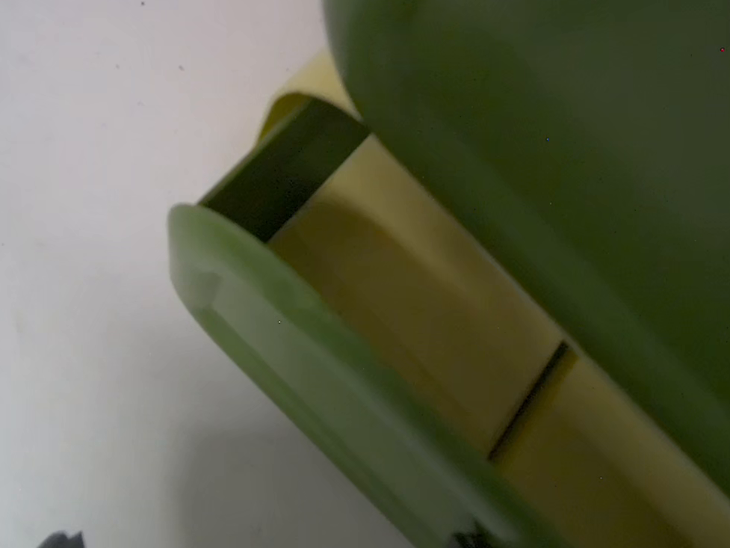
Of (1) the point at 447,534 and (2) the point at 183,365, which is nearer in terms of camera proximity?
(1) the point at 447,534

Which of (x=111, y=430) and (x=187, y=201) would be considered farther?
(x=187, y=201)

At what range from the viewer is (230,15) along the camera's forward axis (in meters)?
0.161

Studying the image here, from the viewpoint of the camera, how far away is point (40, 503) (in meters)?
0.112

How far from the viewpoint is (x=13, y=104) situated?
5.04 inches

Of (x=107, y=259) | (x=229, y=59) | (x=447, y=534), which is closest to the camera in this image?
(x=447, y=534)

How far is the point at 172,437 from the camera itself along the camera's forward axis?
12.7cm

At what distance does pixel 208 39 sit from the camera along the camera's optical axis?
15.6 cm

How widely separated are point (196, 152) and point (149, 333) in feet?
0.175

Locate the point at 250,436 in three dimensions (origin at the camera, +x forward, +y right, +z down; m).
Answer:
(0.135, -0.032, 0.042)

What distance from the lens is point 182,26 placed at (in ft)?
0.505

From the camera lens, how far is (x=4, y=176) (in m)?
0.123

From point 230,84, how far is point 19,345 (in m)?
0.096

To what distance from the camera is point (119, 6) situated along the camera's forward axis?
5.79 inches

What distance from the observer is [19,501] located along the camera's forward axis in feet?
0.360

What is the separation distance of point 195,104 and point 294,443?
10.0 centimetres

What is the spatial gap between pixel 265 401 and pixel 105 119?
0.299 ft

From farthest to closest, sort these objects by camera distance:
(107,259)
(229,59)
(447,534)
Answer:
(229,59), (107,259), (447,534)

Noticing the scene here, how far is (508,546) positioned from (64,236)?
123mm

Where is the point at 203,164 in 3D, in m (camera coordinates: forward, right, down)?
(0.146, -0.050, -0.031)

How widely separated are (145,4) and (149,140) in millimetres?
45

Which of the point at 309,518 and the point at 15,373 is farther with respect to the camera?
the point at 309,518

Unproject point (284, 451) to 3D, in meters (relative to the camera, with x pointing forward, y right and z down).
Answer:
(0.138, -0.023, 0.046)
